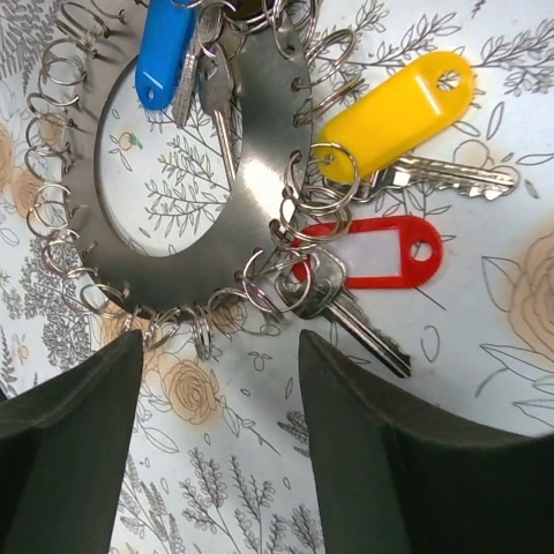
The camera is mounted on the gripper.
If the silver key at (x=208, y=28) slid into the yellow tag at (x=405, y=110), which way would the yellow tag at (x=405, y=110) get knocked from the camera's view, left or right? Right.
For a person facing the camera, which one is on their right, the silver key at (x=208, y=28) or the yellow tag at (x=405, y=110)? The silver key.
